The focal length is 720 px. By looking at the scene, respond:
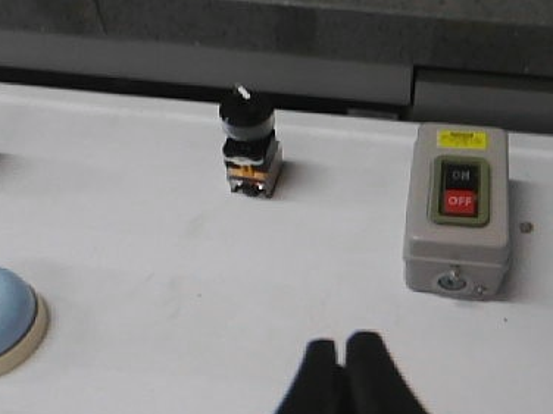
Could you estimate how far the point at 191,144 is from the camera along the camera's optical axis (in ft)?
1.75

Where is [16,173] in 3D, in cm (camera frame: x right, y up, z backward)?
(-18.0, 2.3, -52.6)

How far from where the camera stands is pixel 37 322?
1.391 ft

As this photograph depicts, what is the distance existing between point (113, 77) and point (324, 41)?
0.18 metres

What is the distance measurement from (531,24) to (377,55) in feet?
0.34

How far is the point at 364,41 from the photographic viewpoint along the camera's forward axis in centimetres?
48.2

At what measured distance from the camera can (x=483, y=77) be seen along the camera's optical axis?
1.681 feet

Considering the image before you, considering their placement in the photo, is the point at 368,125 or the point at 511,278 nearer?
the point at 511,278

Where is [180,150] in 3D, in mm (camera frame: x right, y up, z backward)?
(-69, 41, -530)

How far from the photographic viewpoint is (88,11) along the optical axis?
0.52 metres

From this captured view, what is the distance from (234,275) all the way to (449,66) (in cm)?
19.9

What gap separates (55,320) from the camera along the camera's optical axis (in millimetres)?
437

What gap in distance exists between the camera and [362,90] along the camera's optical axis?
0.53m

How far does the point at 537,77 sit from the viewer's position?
48.9 cm

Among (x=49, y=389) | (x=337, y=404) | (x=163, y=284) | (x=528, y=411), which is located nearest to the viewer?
(x=337, y=404)

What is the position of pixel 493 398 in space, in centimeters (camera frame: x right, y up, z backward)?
(11.4, -10.1, -37.7)

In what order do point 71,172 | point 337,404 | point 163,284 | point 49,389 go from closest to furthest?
point 337,404 → point 49,389 → point 163,284 → point 71,172

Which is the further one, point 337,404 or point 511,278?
point 511,278

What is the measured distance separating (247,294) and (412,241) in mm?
107

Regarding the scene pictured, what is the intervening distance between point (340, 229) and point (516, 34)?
168 mm

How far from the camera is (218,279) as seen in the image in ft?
1.47

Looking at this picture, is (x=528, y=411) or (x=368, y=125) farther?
(x=368, y=125)

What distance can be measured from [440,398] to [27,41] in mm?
402
